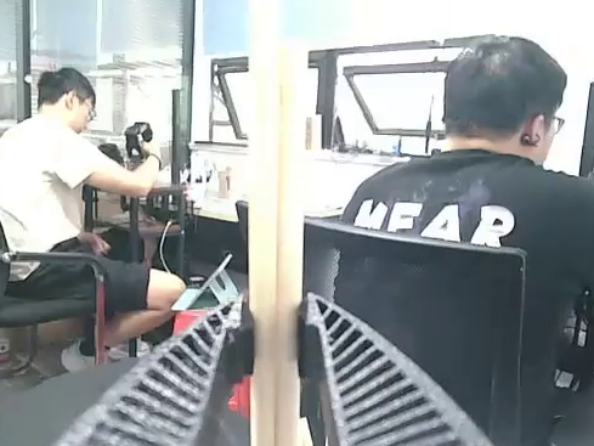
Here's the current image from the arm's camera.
<question>Would pixel (519,161) be more than 1.9 m from the camera in this shot?
1: No
2: Yes</question>
<answer>1</answer>
<question>Kindly provide the distance between pixel (46,136) and pixel (131,27).
1: 1.11 m
2: 1.90 m
3: 3.28 m
4: 0.64 m</question>
<answer>1</answer>
<question>Estimate the extra distance from the camera to pixel (131,27) compared with pixel (129,310).
1: 1.69 m
2: 0.83 m</question>
<answer>2</answer>
<question>Is the gap between the camera and pixel (124,287) smaller than 1.1 m?
1: No
2: Yes</question>
<answer>1</answer>
<question>Pixel (332,170) or pixel (46,136): which one is nearer the camera?
1: pixel (332,170)
2: pixel (46,136)</question>
<answer>2</answer>
<question>Please verify whether the lens is less than 5 m from pixel (198,68).
1: Yes
2: No</question>
<answer>1</answer>
<question>Not the pixel distance, the real one: how far is pixel (198,68) from pixel (124,287)?
1: 1.30 m
2: 0.61 m</question>
<answer>1</answer>
